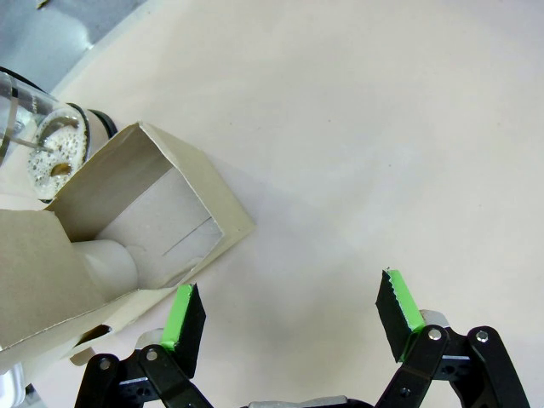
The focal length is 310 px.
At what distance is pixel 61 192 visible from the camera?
0.559ft

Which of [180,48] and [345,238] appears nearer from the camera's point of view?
[345,238]

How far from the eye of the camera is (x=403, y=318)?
10.0 centimetres

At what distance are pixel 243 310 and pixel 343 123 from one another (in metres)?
0.173

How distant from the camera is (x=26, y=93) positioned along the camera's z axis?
5.94 inches

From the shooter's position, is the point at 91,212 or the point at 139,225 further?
the point at 139,225

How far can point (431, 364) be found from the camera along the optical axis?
7.1 cm

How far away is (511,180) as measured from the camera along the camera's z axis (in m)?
0.213

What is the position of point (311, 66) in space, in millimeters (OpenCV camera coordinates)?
(34, -118, 247)

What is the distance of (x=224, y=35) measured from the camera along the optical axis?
10.29 inches

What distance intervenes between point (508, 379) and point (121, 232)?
0.296m

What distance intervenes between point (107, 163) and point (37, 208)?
197 millimetres

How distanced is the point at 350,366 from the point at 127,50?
377 mm

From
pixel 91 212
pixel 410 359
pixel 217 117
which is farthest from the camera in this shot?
pixel 217 117

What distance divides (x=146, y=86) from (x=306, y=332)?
270 millimetres

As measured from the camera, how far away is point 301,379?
0.234m

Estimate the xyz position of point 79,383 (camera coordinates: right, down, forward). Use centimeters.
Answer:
(-22.9, 21.2, 27.2)

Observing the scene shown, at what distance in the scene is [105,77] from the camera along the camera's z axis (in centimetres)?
28.1

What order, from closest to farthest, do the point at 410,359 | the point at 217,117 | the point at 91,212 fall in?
the point at 410,359, the point at 91,212, the point at 217,117

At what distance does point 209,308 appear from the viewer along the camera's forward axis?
0.824 feet

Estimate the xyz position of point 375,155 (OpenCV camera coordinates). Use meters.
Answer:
(0.083, -0.039, 0.235)

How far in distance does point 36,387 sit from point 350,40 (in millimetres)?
572

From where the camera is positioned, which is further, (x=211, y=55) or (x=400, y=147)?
(x=211, y=55)
